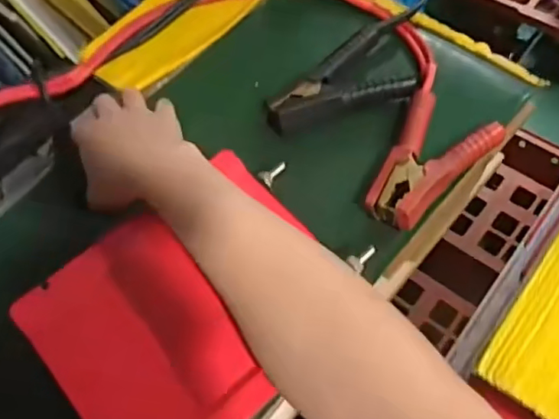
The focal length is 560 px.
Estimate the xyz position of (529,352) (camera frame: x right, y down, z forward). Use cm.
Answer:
(18.2, 10.4, 41.1)

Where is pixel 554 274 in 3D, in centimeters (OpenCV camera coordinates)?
(21.3, 5.1, 43.6)

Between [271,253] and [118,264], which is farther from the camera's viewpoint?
[118,264]

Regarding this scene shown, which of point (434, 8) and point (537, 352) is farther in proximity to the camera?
point (434, 8)

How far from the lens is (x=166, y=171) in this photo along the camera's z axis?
399 millimetres

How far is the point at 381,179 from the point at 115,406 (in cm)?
27.3

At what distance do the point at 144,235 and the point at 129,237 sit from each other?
11 mm

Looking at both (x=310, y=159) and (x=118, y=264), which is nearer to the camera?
(x=118, y=264)

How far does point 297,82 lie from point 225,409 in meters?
0.325

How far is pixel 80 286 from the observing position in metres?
0.406

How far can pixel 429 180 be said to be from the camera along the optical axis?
474 mm

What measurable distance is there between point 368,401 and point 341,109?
29.8 cm

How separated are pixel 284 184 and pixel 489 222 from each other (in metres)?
0.757

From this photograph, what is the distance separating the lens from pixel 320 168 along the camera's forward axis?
0.588 metres

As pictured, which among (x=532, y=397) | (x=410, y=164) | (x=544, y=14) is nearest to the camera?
(x=532, y=397)

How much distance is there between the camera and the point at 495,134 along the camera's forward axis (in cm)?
50.2

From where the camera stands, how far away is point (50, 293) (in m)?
0.401

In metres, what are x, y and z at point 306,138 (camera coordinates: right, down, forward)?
(0.028, -0.074, 0.589)

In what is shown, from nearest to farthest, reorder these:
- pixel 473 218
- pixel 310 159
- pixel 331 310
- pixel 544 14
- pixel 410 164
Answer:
pixel 331 310
pixel 410 164
pixel 310 159
pixel 473 218
pixel 544 14

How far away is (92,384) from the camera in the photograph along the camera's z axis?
37.6 centimetres

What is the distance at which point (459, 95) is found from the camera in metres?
0.561

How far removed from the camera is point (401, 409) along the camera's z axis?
1.010 ft

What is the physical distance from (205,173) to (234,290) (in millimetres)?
87
